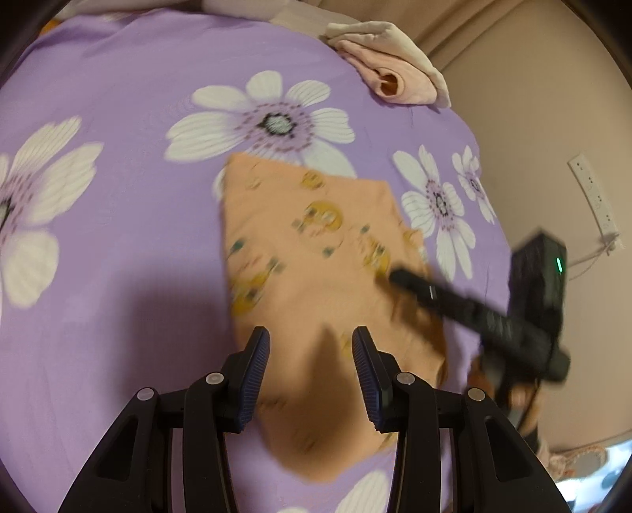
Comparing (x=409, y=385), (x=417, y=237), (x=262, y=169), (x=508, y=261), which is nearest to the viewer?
(x=409, y=385)

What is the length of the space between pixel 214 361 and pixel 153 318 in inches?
1.93

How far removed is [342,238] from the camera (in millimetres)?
201

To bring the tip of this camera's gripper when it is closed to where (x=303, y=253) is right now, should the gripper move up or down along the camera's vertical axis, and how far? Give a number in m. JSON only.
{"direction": "up", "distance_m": 0.047}

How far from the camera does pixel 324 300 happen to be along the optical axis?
6.56 inches

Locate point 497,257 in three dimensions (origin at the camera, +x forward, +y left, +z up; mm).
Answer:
(448, -419, 32)

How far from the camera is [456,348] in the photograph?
25.8 centimetres

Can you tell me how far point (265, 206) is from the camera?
0.180 meters

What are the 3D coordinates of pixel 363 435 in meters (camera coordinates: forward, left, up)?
(0.143, -0.035, -0.117)

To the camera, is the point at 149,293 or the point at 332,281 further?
the point at 332,281

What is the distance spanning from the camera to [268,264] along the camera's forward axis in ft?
0.524

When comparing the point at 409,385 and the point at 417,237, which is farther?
the point at 417,237

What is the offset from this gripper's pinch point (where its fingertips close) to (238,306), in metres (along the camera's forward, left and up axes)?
(0.017, 0.048, 0.012)

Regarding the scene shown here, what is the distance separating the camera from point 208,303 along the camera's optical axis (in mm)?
153

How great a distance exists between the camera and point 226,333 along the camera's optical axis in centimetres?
15.1

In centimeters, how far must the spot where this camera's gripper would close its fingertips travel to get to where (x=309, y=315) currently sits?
2.8

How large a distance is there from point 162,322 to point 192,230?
0.071 meters

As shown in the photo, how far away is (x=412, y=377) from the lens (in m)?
0.077

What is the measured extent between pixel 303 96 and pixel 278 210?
0.229m

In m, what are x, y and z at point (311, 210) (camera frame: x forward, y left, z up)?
(0.197, 0.003, 0.050)

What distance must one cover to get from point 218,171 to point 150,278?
4.42 inches

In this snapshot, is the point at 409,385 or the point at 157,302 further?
the point at 157,302

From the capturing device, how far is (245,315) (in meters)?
0.145

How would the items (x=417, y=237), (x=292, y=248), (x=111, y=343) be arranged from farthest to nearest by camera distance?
(x=417, y=237)
(x=292, y=248)
(x=111, y=343)

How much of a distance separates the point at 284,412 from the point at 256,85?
1.221 feet

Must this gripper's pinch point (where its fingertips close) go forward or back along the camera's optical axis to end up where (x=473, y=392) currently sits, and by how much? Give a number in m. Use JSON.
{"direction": "back", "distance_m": 0.066}

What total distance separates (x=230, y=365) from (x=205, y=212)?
0.132 m
